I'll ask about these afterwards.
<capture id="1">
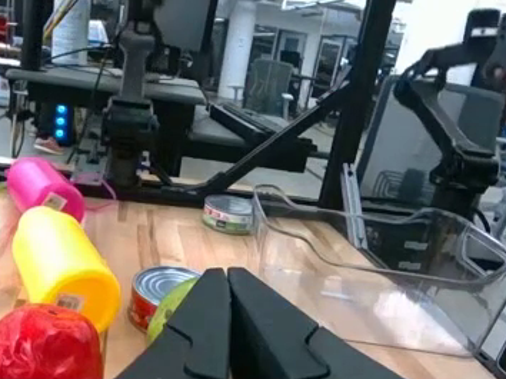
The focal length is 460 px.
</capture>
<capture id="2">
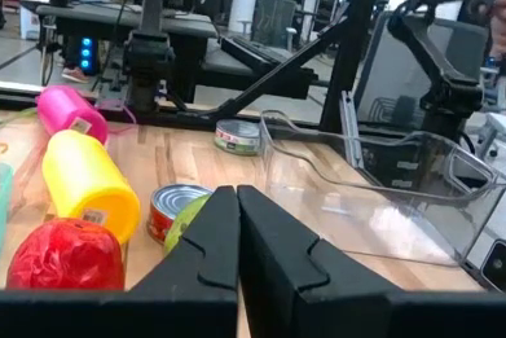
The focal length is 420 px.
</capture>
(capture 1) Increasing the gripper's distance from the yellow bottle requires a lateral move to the right.
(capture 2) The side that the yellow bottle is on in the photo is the left.
